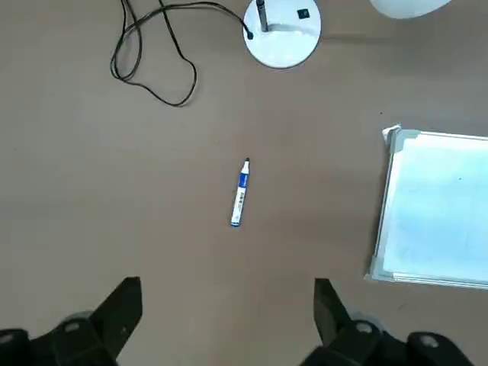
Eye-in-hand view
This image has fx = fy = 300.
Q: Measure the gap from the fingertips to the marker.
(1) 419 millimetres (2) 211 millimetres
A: 1
